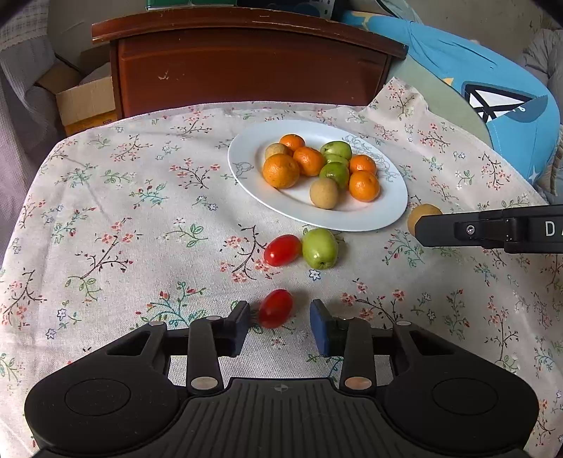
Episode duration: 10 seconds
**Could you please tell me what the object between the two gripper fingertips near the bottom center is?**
It is a small, red, oval item that looks like a cherry tomato.

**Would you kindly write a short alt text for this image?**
A robot gripper reaches over a table where small, colorful fruits sit on and around a plate.

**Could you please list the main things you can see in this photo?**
Small fruits, a plate, a patterned cloth, gripper parts, wooden furniture, a cardboard box

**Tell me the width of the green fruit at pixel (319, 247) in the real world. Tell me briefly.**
2.7cm wide.

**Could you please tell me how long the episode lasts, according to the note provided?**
10 seconds

